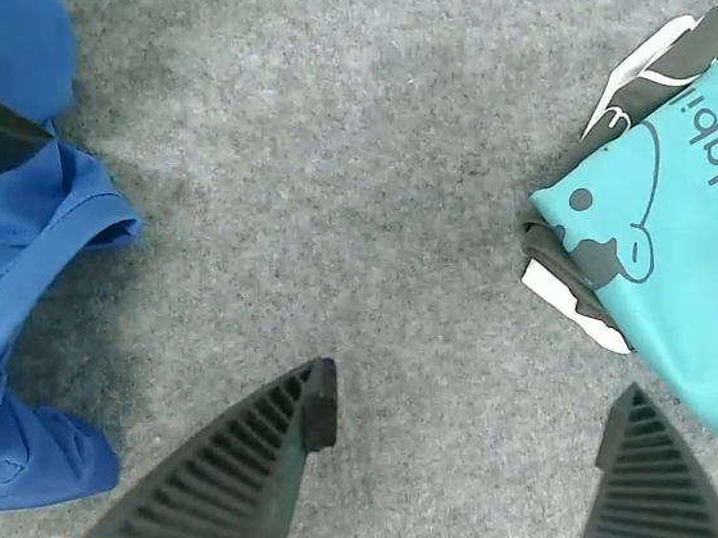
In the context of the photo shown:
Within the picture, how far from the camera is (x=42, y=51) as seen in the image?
0.23m

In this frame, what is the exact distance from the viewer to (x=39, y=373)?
0.25 metres

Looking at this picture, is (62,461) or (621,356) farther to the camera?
(621,356)

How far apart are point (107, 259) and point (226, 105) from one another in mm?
88

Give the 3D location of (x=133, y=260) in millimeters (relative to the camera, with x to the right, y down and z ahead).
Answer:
(-99, -4, 258)

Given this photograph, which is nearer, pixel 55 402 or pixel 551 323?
pixel 55 402

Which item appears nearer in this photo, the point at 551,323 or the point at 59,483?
the point at 59,483

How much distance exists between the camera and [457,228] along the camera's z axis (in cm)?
29.0

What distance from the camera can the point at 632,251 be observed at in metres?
0.25

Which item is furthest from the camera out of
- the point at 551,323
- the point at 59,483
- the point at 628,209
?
the point at 551,323

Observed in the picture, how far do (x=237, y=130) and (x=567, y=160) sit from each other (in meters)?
0.16

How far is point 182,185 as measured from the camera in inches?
10.45

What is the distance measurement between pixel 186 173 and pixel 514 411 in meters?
0.20

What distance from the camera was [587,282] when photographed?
258 millimetres

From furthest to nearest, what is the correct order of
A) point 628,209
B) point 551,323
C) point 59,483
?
point 551,323 → point 628,209 → point 59,483

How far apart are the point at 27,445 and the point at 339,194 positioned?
0.531ft

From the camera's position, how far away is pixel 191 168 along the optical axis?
0.27 m

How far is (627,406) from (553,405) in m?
0.19

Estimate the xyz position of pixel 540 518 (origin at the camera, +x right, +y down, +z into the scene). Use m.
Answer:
(0.090, 0.124, 0.284)

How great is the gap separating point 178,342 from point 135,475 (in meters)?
0.06

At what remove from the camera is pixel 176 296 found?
10.22 inches

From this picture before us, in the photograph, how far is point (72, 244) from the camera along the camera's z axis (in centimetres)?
19.8

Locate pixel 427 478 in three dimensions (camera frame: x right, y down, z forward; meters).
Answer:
(0.033, 0.100, 0.274)
